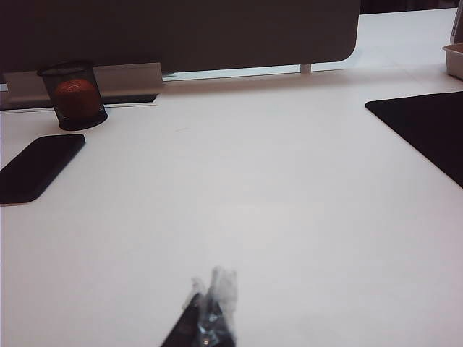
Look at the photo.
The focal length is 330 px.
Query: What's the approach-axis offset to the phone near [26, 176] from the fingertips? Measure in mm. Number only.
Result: 296
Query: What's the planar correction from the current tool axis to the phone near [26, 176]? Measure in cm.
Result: left 26.9, then down 14.8
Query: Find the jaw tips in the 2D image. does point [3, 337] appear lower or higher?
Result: lower
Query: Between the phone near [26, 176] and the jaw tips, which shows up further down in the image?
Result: the jaw tips
